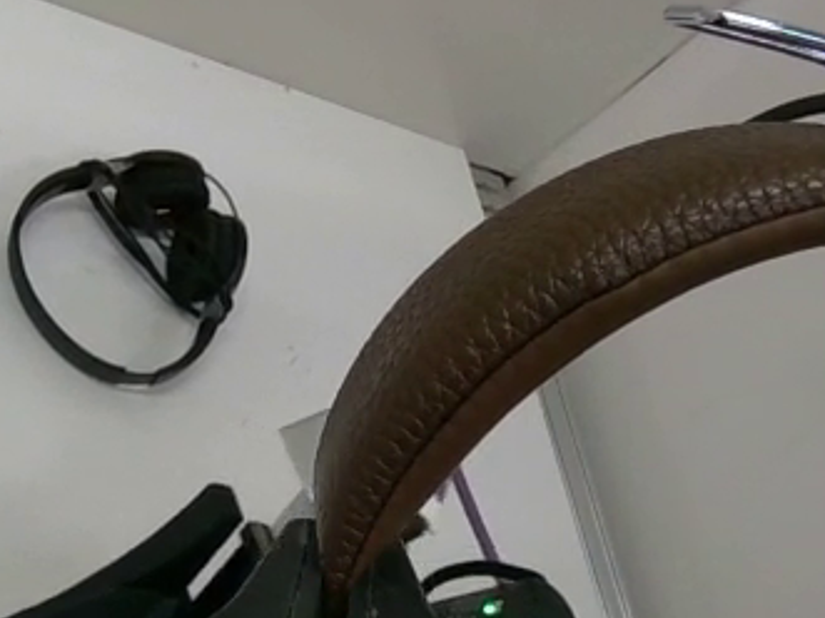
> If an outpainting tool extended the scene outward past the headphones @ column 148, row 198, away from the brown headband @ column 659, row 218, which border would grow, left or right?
left
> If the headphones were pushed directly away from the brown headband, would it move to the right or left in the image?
left
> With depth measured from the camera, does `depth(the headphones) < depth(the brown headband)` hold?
no
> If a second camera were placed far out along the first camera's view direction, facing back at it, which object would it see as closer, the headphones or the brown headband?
the headphones
